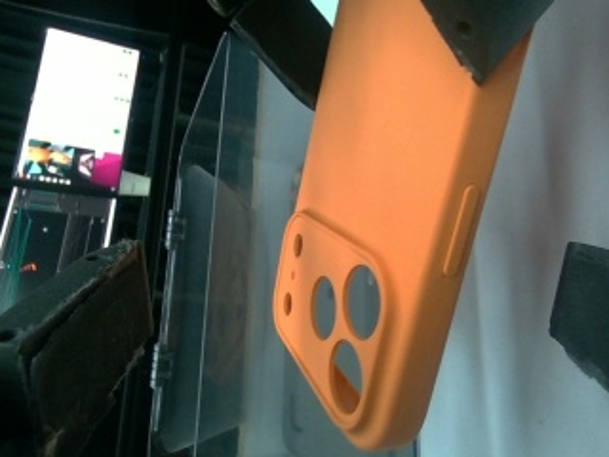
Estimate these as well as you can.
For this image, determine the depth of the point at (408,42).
Approx. 94 mm
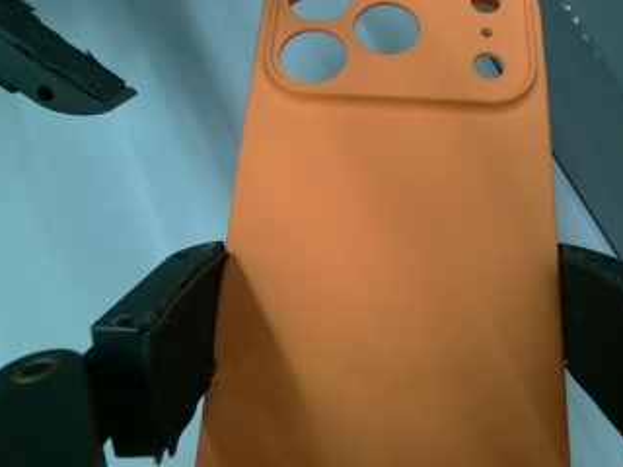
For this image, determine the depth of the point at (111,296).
Approx. 162 mm
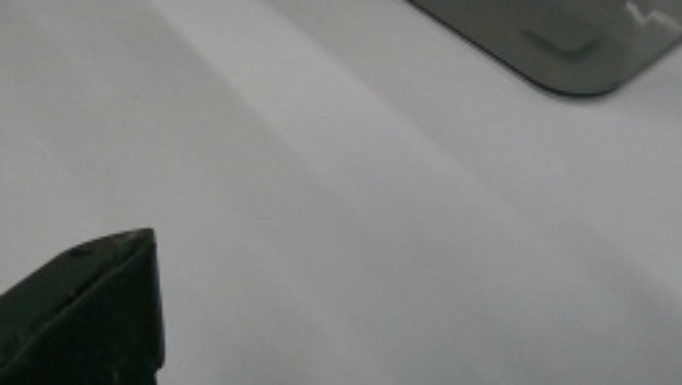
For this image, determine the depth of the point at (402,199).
Approx. 170 mm
